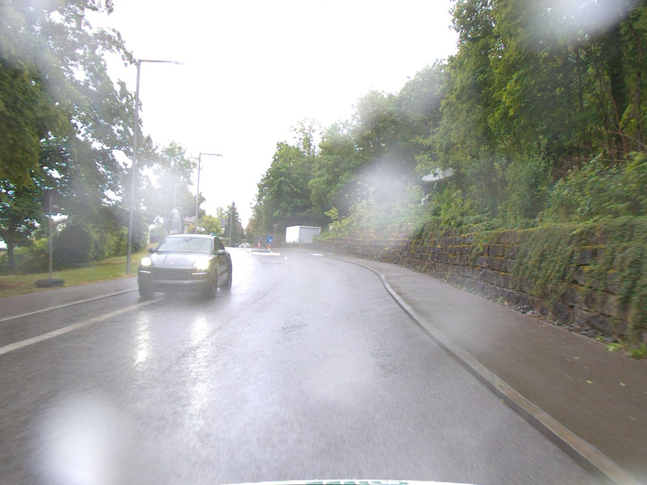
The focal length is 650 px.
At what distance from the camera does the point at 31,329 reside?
11.1 m

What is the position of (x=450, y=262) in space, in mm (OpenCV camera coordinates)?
(5045, 776, 25951)

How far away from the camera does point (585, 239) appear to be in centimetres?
1197

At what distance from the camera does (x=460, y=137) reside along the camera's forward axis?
33074 mm

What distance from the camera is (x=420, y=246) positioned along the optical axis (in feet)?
119

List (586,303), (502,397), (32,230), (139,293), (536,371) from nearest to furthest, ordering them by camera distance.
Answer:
(502,397) < (536,371) < (586,303) < (139,293) < (32,230)

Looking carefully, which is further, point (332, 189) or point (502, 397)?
point (332, 189)

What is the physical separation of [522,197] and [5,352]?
13.0m

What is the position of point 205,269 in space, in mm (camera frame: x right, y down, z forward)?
(-3129, 675, 17341)

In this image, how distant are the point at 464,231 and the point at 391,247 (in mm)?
22195

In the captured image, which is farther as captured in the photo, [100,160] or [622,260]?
[100,160]

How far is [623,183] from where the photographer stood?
1140 cm

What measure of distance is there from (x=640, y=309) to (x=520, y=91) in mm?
18112

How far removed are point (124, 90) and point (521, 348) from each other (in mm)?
26976

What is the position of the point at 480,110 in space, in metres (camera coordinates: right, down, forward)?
(8.67, -6.93, 36.05)

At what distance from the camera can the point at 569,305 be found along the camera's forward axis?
1215cm

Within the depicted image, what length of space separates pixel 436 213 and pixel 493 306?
20.3 m

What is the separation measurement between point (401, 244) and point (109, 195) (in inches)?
763

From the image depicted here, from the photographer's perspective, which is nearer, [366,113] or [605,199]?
[605,199]

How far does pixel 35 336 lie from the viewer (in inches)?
405

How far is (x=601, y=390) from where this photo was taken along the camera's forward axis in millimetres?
6811

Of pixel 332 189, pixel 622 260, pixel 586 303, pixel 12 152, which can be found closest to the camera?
pixel 622 260

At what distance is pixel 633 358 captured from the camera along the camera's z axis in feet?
28.8
